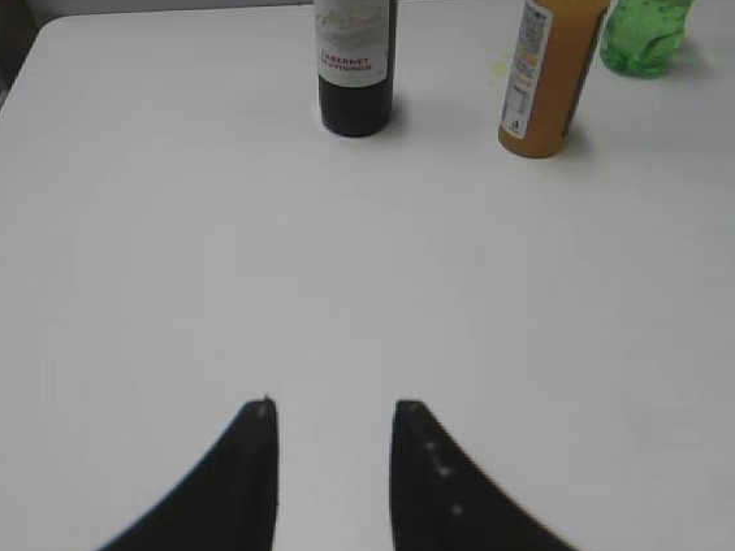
(1) Which would a vertical shutter slit moving right-to-left across the frame expose last, the dark wine bottle at (354, 14) or the juice bottle at (562, 14)?
Solution: The dark wine bottle
(2) If you stood where the camera is, facing the same way, which way, right or left, would you turn your head to look straight at the juice bottle at (562, 14)?
Solution: Right
